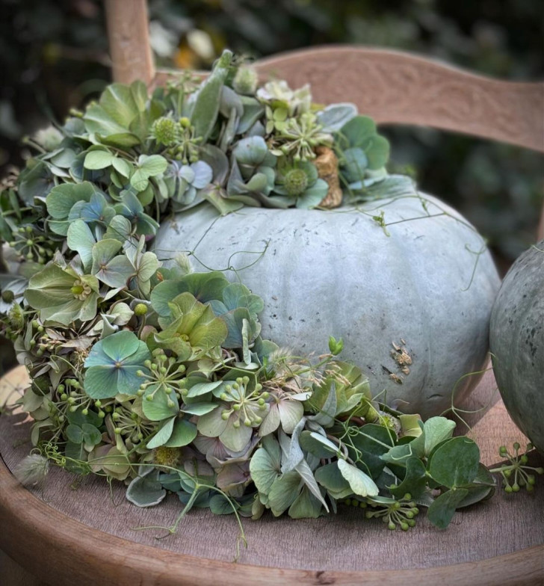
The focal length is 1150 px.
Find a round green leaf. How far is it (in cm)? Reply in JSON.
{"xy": [455, 462], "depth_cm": 75.9}
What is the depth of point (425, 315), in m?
0.833
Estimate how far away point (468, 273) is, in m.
0.868
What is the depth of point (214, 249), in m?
0.841
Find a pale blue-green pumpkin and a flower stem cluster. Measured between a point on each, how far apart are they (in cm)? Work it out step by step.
Pale blue-green pumpkin: pixel (360, 288), depth ≈ 82.0 cm
Flower stem cluster: pixel (302, 137), depth ≈ 88.1 cm
Gap in the image plane ≈ 12.2 cm
Depth gap = 88.1 - 82.0 = 6.1 cm
Distance = √(gap in the image plane² + depth gap²) = √(12.2² + 6.1²) = 13.6 cm
